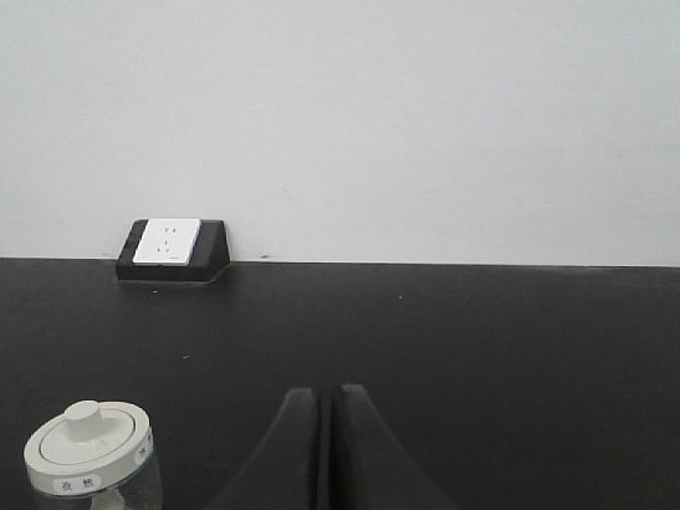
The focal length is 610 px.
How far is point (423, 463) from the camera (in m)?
0.498
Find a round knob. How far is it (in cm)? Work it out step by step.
Location: (82, 416)
Edge pixels: (79, 402), (89, 440)
Size in pixels = sqrt((89 - 79)**2 + (440 - 402)**2) = 39 px
Physical size ~ 2.5 cm
Distance from the camera = focal length * physical size / size in pixels = 610 * 2.5 / 39 = 39.1 cm
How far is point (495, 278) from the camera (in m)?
0.851
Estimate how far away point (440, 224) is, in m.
0.896
